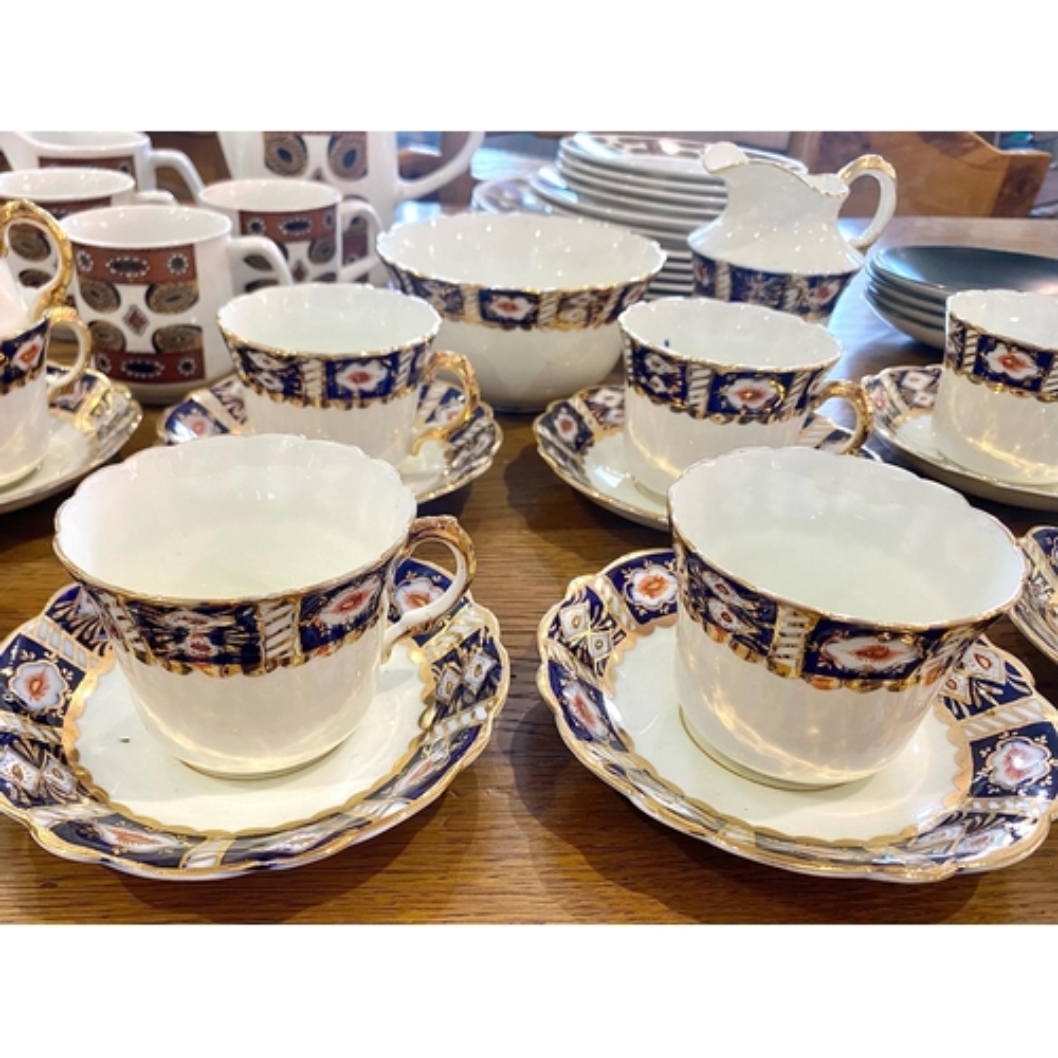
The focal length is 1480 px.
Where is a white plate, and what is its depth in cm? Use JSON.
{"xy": [602, 449], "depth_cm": 63.0}
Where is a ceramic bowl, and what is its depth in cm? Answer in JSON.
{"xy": [525, 295], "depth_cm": 62.5}
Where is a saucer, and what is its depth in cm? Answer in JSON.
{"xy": [417, 468], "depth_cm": 61.1}
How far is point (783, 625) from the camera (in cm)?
44.7
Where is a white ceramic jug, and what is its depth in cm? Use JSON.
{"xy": [783, 233], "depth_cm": 67.7}
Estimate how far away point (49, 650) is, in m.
0.499
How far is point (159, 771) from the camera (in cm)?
47.3
